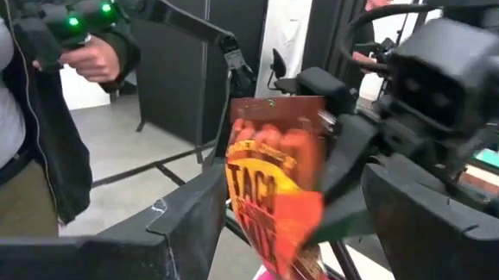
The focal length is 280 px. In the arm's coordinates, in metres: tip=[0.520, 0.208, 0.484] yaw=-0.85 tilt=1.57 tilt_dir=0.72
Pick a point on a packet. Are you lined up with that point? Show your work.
Packet: at (274, 151)
Spot straight below the gripper: (293, 210)
Gap right in the image ≈ -0.012 m
Gap up in the image ≈ 0.009 m
Image right, in the arm's axes = (cos(yaw), sin(yaw)) = (cos(-0.85), sin(-0.85)) = (0.660, -0.751)
Image up, in the arm's axes = (-sin(yaw), cos(yaw)) = (0.751, 0.660)
Move = gap right × image right + gap up × image up = -0.012 × (0.660, -0.751) + 0.009 × (0.751, 0.660) = (-0.001, 0.015) m
New position = tip + move = (0.520, 0.208) + (-0.001, 0.015) = (0.519, 0.223) m
Distance to move = √((-0.001)² + 0.015²) = 0.015 m
Lined up (within 0.02 m)? 0.015 < 0.02, so yes
